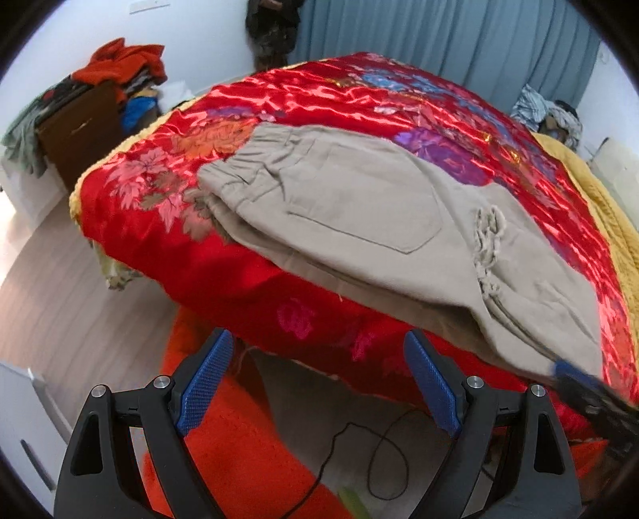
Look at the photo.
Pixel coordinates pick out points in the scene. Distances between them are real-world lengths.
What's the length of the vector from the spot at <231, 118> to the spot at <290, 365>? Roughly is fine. 0.55 m or so.
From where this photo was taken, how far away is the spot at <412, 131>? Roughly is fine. 0.36 m or so.
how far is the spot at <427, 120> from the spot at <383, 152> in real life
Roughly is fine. The distance is about 0.29 m.
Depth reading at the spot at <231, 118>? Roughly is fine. I'd estimate 0.33 m.
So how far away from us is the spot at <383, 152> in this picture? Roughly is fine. It's 0.25 m away.
